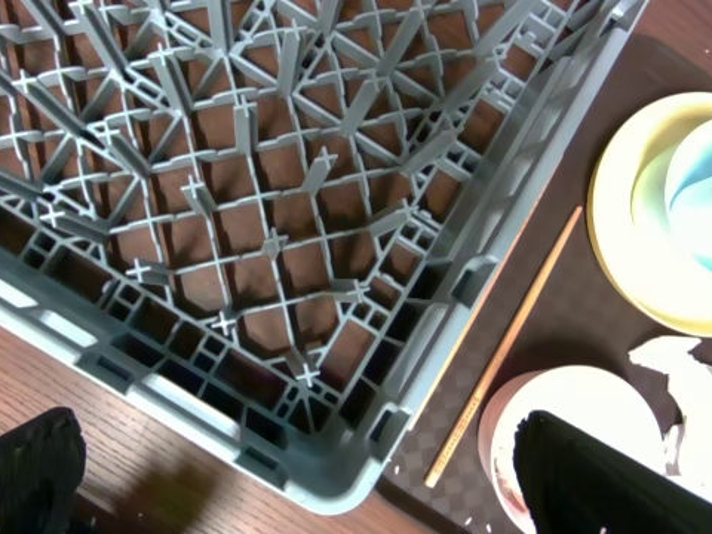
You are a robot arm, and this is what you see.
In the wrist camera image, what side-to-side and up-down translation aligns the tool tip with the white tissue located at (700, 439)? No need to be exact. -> It needs 0.30 metres to the right and 0.20 metres down.
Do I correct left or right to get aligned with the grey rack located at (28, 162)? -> Left for the grey rack located at (28, 162).
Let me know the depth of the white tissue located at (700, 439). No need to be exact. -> Maybe 0.35 metres.
